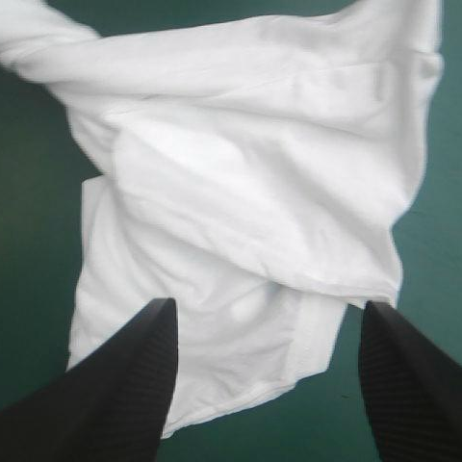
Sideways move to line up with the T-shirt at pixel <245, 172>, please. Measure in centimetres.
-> Left by 1.3cm
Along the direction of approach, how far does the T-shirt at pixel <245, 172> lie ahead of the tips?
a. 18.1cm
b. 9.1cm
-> a.
